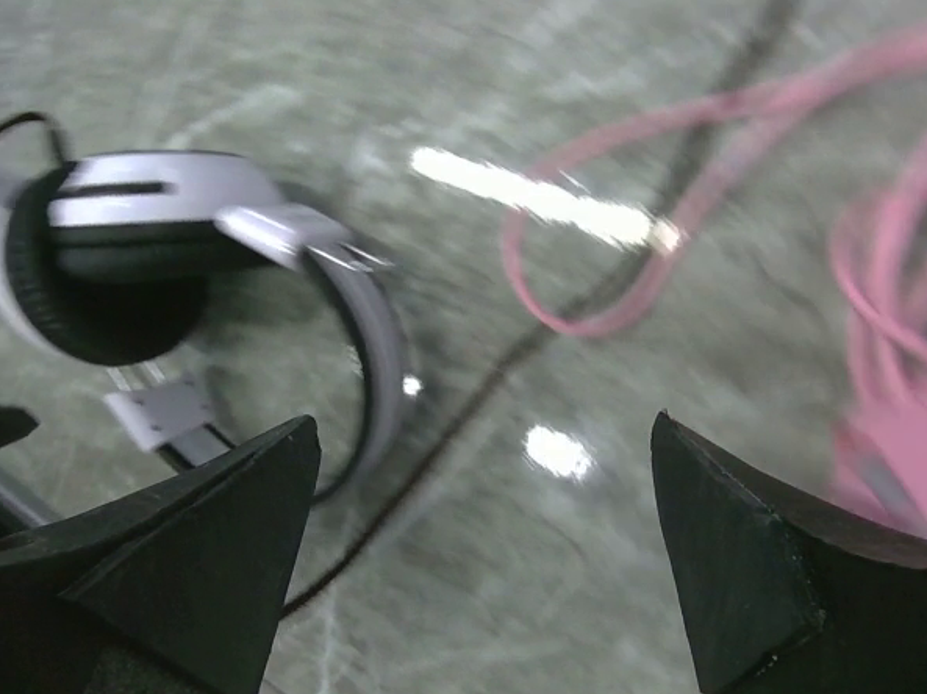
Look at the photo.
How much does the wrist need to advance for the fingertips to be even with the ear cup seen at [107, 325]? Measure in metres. ~0.114 metres
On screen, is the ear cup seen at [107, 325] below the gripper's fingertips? no
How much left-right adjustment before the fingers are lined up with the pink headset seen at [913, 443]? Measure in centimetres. 10.8 centimetres to the right
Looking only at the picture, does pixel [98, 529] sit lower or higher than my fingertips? lower
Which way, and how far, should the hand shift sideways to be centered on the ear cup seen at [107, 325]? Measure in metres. 0.185 metres to the left
